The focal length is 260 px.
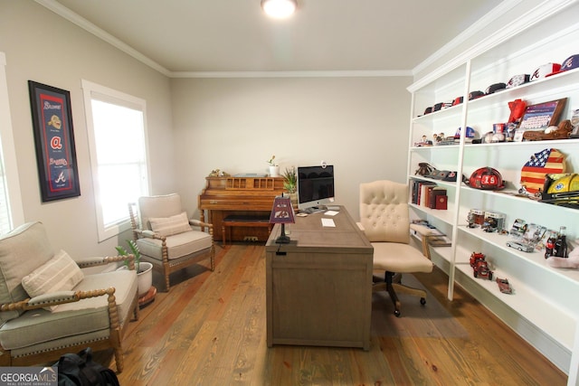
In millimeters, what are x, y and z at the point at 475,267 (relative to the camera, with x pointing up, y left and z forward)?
(-652, -1633, 2301)

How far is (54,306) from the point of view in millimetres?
1598

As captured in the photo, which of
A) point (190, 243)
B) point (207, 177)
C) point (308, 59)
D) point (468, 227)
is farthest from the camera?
point (207, 177)

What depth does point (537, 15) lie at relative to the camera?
1.59 metres

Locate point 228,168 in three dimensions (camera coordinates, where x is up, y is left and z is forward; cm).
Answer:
(39, 98, 419)

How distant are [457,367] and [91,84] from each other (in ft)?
12.6

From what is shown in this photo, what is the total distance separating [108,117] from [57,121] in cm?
71

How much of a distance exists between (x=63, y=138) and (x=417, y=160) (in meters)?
3.96

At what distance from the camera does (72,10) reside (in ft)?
7.43

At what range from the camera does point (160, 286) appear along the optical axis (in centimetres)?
281

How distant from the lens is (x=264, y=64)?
361cm

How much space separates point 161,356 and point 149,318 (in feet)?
1.73

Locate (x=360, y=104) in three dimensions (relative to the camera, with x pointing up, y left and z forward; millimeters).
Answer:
(1347, -1079, 3980)

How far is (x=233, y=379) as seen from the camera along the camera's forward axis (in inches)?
64.4

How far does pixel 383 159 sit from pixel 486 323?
249 centimetres

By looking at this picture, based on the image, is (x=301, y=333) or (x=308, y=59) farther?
(x=308, y=59)

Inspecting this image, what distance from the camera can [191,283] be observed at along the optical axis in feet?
9.33

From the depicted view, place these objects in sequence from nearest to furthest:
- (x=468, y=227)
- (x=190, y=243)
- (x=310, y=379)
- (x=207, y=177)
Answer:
(x=310, y=379) → (x=468, y=227) → (x=190, y=243) → (x=207, y=177)

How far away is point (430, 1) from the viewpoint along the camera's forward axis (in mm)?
2084

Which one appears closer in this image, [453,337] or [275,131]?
[453,337]

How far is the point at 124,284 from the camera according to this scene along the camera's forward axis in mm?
1919

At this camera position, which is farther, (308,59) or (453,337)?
(308,59)

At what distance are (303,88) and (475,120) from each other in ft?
7.60
